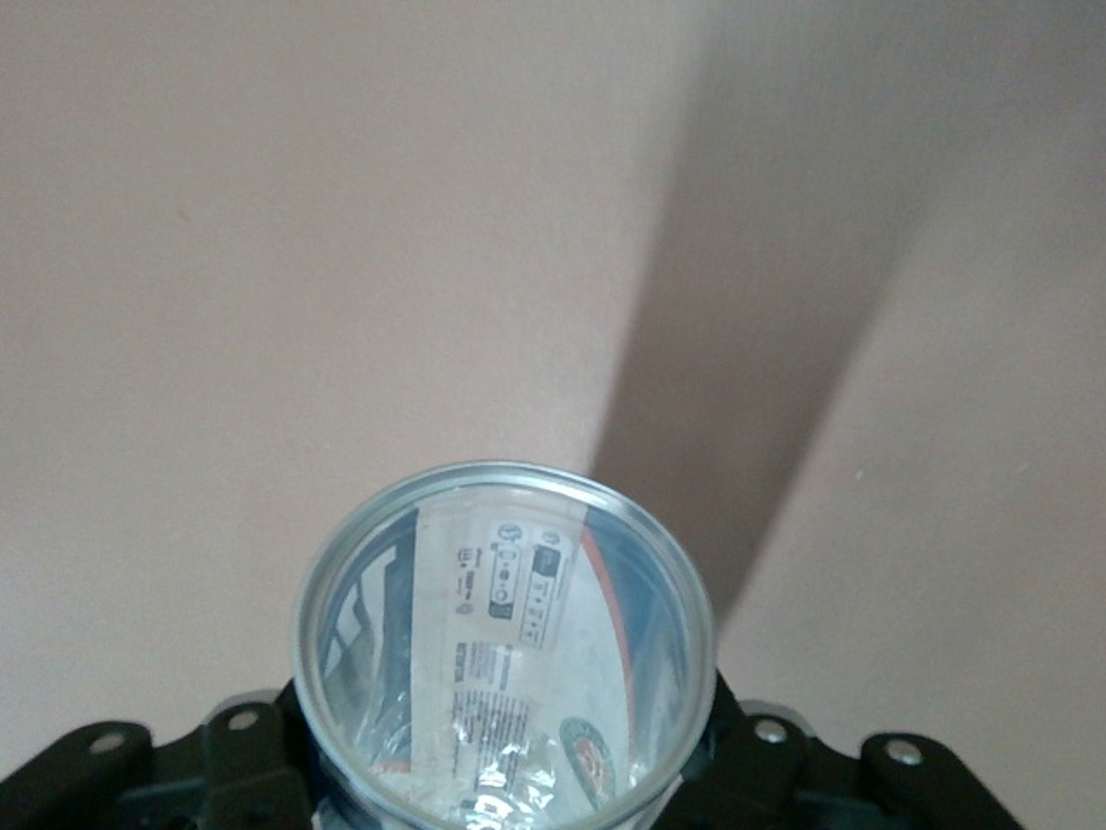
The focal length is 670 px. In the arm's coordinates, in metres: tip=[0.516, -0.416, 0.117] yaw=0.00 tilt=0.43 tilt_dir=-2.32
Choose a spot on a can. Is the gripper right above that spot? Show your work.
Can: at (505, 638)
Where the gripper would land: (526, 656)
Gap right in the picture ≈ -0.005 m
Gap up in the picture ≈ 0.005 m
Picture right, in the arm's axes = (cos(yaw), sin(yaw)) = (cos(0.00), sin(0.00)) = (1.000, 0.000)
Picture up, in the arm's axes = (-sin(yaw), cos(yaw)) = (0.000, 1.000)
Move = gap right × picture right + gap up × picture up = -0.005 × (1.000, 0.000) + 0.005 × (0.000, 1.000) = (-0.005, 0.005) m
Goal = tip + move = (0.516, -0.416) + (-0.005, 0.005) = (0.511, -0.411) m
Distance to move = √((-0.005)² + 0.005²) = 0.007 m
Lined up (within 0.02 m)? 0.007 < 0.02, so yes
